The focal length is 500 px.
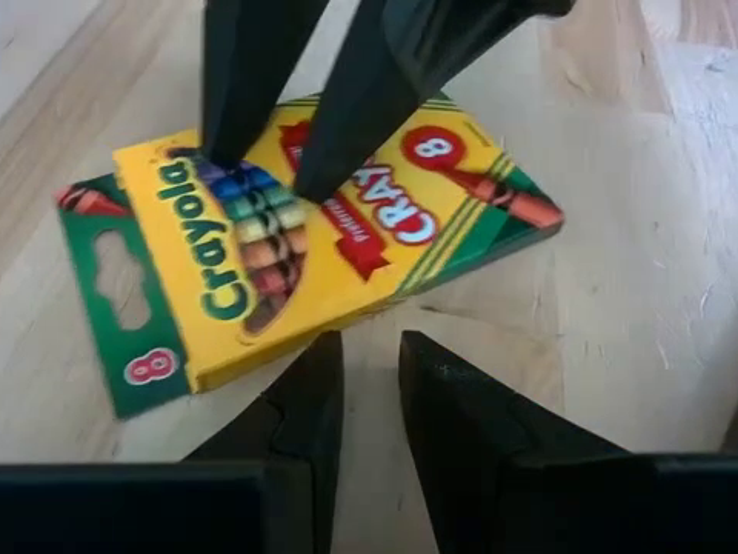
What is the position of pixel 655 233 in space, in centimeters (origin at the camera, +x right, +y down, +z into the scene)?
(7.8, -1.2, 14.2)

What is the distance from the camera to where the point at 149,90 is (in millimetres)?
154

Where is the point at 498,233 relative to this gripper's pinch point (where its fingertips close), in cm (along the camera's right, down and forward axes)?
(2.9, -2.8, 1.4)

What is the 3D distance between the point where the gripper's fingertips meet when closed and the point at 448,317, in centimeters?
2.1

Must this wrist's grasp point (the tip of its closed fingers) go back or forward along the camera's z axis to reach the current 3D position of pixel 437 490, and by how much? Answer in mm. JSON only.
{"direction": "back", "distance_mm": 24}

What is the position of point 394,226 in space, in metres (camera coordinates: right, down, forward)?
(0.006, -0.012, 0.119)

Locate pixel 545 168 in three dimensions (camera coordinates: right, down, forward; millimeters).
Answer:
(52, -32, 152)

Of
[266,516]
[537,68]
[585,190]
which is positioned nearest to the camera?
[266,516]

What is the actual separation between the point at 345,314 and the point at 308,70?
99 mm

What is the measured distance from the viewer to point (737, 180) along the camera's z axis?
0.16 metres

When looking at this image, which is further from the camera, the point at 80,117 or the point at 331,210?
the point at 80,117

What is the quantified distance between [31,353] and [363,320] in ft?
0.24

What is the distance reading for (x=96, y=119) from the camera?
14.4 cm

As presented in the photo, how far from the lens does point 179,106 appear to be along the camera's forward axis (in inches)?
5.94

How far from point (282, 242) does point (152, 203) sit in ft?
0.11

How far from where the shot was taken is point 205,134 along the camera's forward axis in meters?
0.12

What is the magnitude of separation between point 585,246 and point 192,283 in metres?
0.10

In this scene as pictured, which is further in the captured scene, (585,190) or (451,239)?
(585,190)

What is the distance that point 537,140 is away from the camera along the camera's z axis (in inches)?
6.23

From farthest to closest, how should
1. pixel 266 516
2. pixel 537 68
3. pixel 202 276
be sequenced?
1. pixel 537 68
2. pixel 202 276
3. pixel 266 516

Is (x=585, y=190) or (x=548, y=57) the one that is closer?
(x=585, y=190)

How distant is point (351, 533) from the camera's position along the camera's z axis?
93 mm

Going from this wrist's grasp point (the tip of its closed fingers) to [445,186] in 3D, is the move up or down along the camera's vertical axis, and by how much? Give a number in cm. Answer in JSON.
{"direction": "up", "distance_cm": 4.0}

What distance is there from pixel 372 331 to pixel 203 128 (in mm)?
63

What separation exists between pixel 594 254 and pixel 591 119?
56 millimetres

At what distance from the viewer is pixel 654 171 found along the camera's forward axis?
0.16 metres

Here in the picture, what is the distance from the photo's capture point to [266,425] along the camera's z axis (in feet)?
0.22
